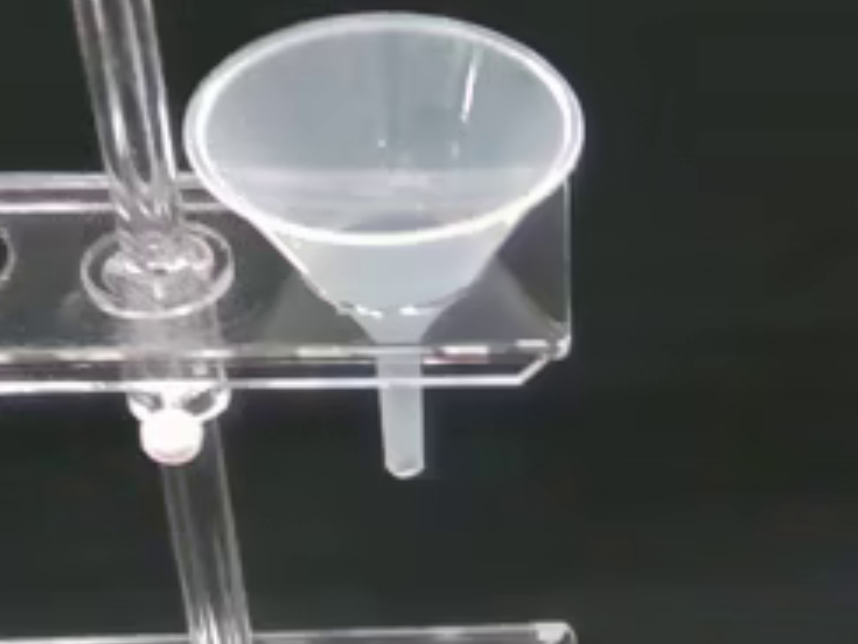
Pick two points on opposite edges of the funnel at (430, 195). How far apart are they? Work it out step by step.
True size ≈ 7.7 cm
Edge pixels: (302, 279), (575, 101)
Size in the image = √((575 - 302)² + (279 - 101)²) = 326 px
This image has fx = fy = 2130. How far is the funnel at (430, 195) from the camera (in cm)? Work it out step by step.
Depth = focal length × true size / size in the image = 2130 × 7.7 / 326 = 50.3 cm
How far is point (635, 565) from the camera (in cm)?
70.3
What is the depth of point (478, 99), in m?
0.526
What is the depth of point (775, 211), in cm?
86.2
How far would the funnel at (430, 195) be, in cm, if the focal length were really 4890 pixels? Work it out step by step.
Depth = focal length × true size / size in the image = 4890 × 7.7 / 326 = 115.5 cm
